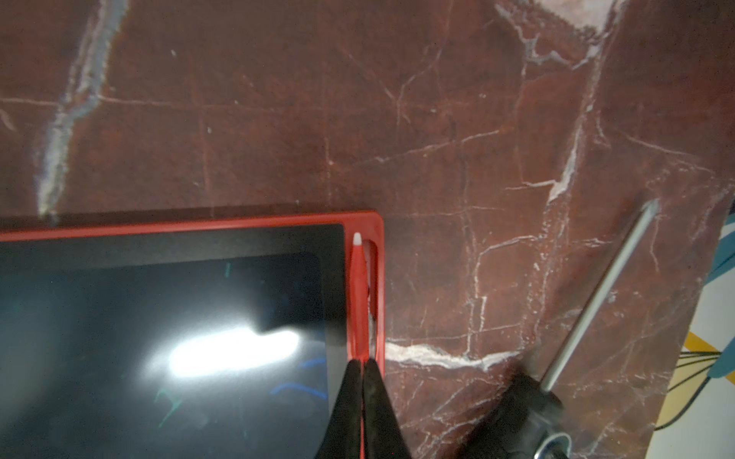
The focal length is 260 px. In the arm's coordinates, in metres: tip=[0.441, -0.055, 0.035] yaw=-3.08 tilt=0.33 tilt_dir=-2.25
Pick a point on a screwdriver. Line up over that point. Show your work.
Screwdriver: at (596, 302)
Spot straight below the gripper: (356, 351)
Error right in the image: about 0.117 m
Error up in the image: about 0.010 m
Image right, in the arm's axes = (cos(yaw), sin(yaw)) = (cos(-3.08), sin(-3.08)) = (-0.998, -0.062)
Image up, in the arm's axes = (-sin(yaw), cos(yaw)) = (0.062, -0.998)
Move = error right * image right + error up * image up = 0.117 * (-0.998, -0.062) + 0.010 * (0.062, -0.998) = (-0.116, -0.017) m
Goal = tip + move = (0.441, -0.055) + (-0.116, -0.017) = (0.325, -0.072) m
Distance to move = sqrt((-0.116)^2 + (-0.017)^2) = 0.117 m
Lined up already (within 0.02 m)? 0.117 >= 0.02, so no
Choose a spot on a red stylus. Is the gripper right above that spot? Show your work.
Red stylus: at (357, 286)
Spot straight below the gripper: (356, 351)
Error right in the image: about 0.000 m
Error up in the image: about 0.028 m
Image right, in the arm's axes = (cos(yaw), sin(yaw)) = (cos(-3.08), sin(-3.08)) = (-0.998, -0.062)
Image up, in the arm's axes = (-sin(yaw), cos(yaw)) = (0.062, -0.998)
Move = error right * image right + error up * image up = 0.000 * (-0.998, -0.062) + 0.028 * (0.062, -0.998) = (0.002, -0.028) m
Goal = tip + move = (0.441, -0.055) + (0.002, -0.028) = (0.443, -0.083) m
Distance to move = sqrt(0.002^2 + (-0.028)^2) = 0.028 m
Lined up (within 0.02 m)? 0.028 >= 0.02, so no
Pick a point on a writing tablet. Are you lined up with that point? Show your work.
Writing tablet: at (200, 227)
Spot straight below the gripper: (356, 351)
Error right in the image: about -0.052 m
Error up in the image: about 0.050 m
Image right, in the arm's axes = (cos(yaw), sin(yaw)) = (cos(-3.08), sin(-3.08)) = (-0.998, -0.062)
Image up, in the arm's axes = (-sin(yaw), cos(yaw)) = (0.062, -0.998)
Move = error right * image right + error up * image up = -0.052 * (-0.998, -0.062) + 0.050 * (0.062, -0.998) = (0.055, -0.047) m
Goal = tip + move = (0.441, -0.055) + (0.055, -0.047) = (0.496, -0.102) m
Distance to move = sqrt(0.055^2 + (-0.047)^2) = 0.072 m
Lined up (within 0.02 m)? 0.072 >= 0.02, so no
